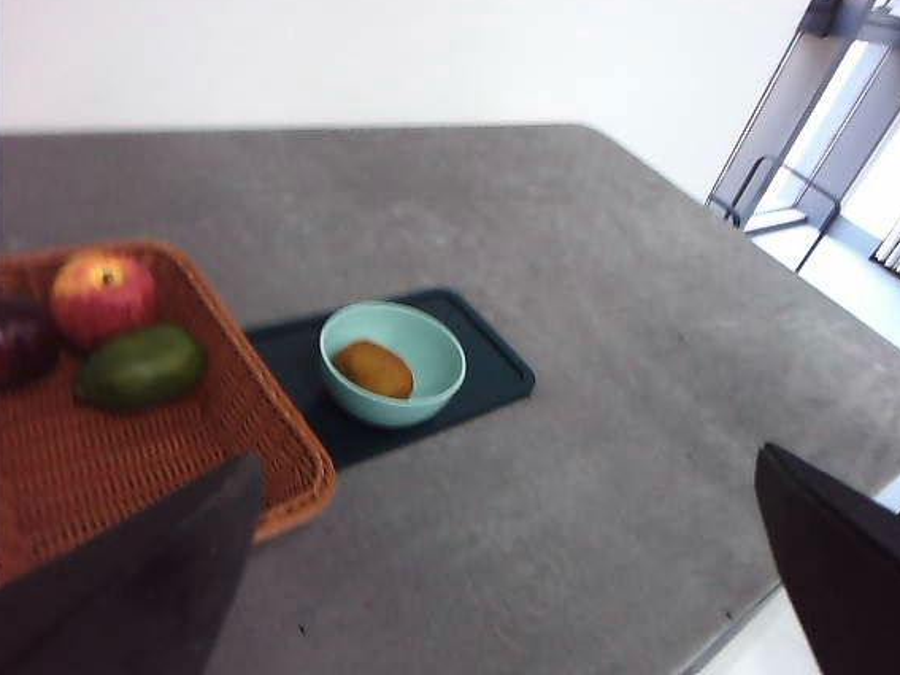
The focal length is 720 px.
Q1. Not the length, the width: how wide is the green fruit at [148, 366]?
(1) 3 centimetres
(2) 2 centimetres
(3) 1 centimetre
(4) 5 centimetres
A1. (4)

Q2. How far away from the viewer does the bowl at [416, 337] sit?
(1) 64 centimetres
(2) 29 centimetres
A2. (1)

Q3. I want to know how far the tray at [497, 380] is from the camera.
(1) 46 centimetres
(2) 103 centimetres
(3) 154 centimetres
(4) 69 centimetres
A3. (4)

